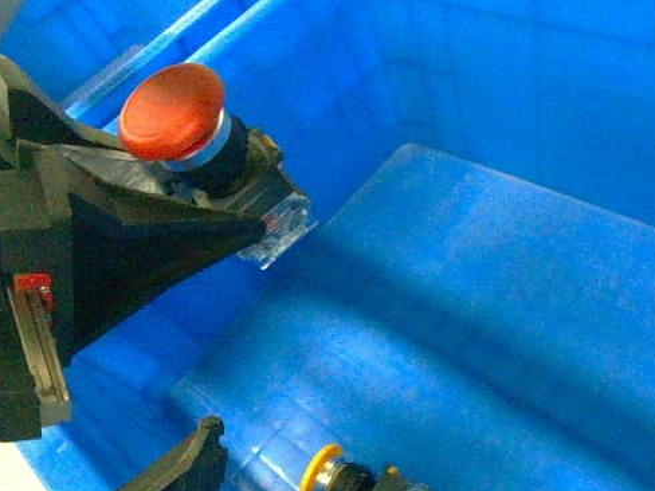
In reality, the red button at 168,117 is 3.8cm wide.
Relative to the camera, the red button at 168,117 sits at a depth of 16.7cm.
